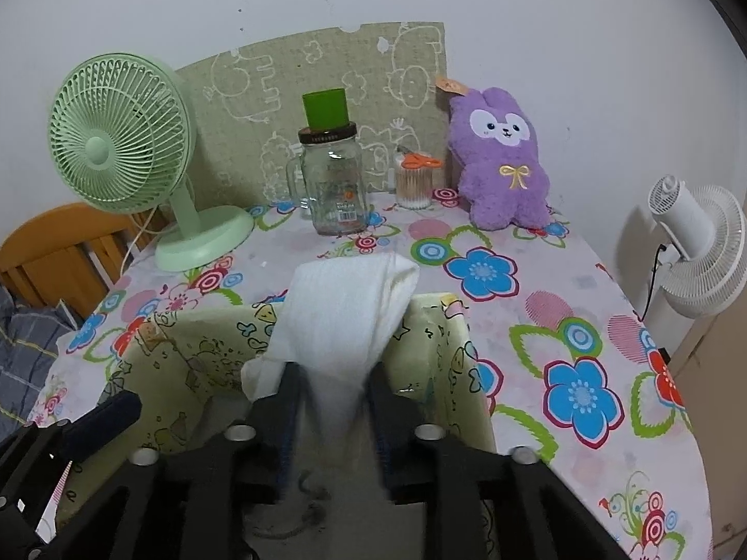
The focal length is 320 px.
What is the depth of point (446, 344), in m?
0.152
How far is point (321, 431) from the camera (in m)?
0.124
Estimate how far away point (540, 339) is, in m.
0.234
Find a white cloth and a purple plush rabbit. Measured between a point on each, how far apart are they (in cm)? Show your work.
White cloth: at (342, 309), depth ≈ 12.5 cm
Purple plush rabbit: at (505, 184), depth ≈ 34.1 cm
Difference across the image ≈ 25.7 cm
Depth difference = 34.1 - 12.5 = 21.6 cm
Straight-line distance = √(difference across the image² + depth difference²) = √(25.7² + 21.6²) = 33.6 cm
